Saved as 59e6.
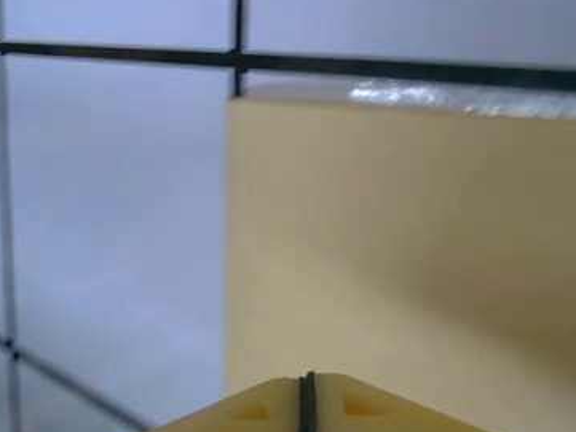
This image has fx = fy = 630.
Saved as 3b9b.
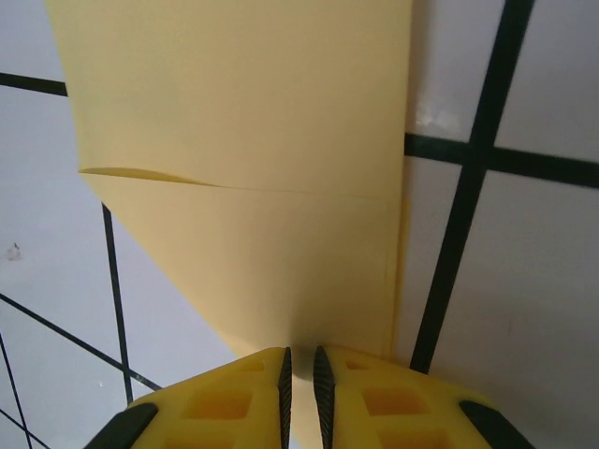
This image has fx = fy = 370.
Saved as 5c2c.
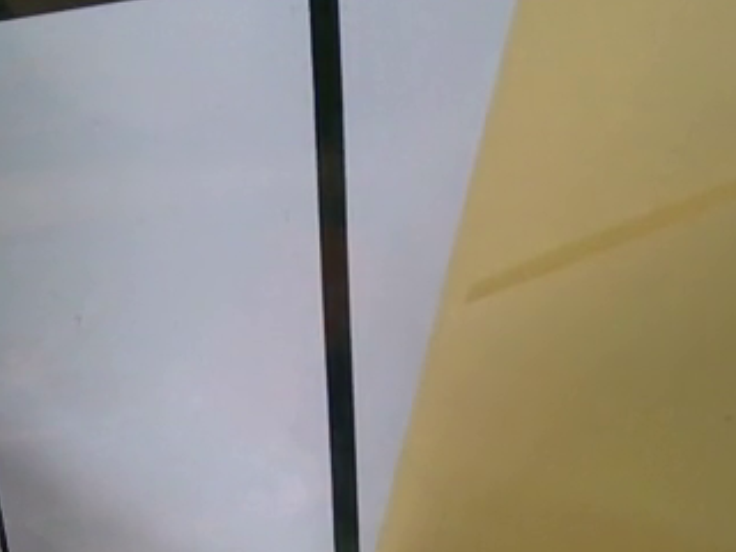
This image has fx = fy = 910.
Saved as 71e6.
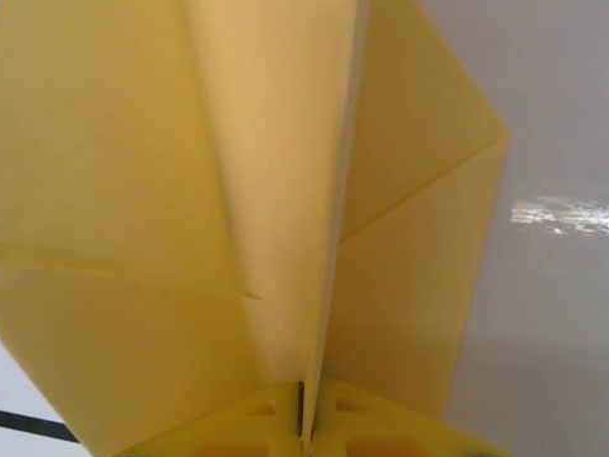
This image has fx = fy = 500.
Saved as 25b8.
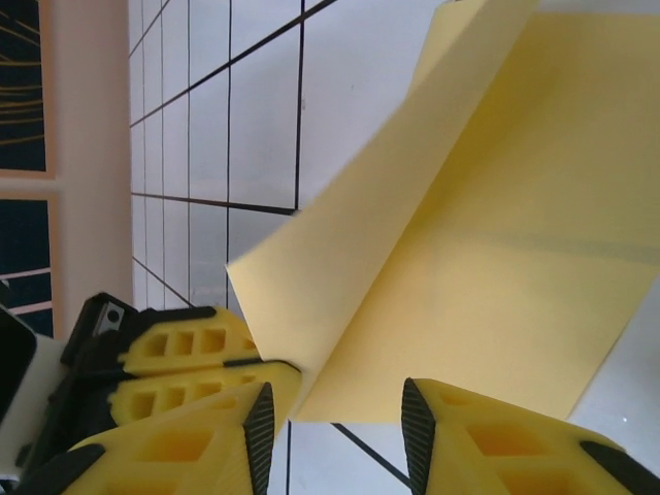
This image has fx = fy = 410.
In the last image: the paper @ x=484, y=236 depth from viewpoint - 12.7 centimeters
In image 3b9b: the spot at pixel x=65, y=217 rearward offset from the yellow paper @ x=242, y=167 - 4.4 centimeters
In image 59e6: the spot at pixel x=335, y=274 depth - 12.6 centimeters
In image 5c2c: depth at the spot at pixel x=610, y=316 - 6.7 centimeters
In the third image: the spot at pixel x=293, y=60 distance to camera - 8.8 centimeters
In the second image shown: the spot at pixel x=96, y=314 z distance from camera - 13.9 centimeters
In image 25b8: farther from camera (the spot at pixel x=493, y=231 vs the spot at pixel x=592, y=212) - the spot at pixel x=493, y=231
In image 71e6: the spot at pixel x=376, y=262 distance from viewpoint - 8.9 centimeters
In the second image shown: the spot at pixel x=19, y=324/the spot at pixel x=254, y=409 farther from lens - the spot at pixel x=19, y=324
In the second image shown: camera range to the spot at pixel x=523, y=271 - 6.5 centimeters
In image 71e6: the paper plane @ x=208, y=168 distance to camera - 9.1 centimeters
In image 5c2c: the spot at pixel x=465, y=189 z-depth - 7.5 centimeters
